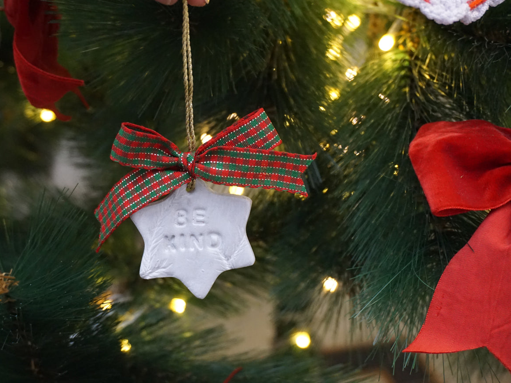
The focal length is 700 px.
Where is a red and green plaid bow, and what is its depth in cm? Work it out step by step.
Pixel: (205, 163)
Edges: (98, 206), (316, 154)
Span in the image = √((316 - 98)² + (206 - 154)²) = 224 px
Real span ≈ 10.4 cm
Depth = focal length · real span / span in the image = 700 · 10.4 / 224 = 32.5 cm
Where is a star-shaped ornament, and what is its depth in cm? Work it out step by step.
Pixel: (194, 236)
Edges: (145, 246), (245, 226)
Span in the image = √((245 - 145)² + (246 - 226)²) = 102 px
Real span ≈ 4.8 cm
Depth = focal length · real span / span in the image = 700 · 4.8 / 102 = 32.9 cm
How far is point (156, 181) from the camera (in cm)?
32.8
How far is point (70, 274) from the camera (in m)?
0.35
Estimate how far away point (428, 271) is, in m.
0.34
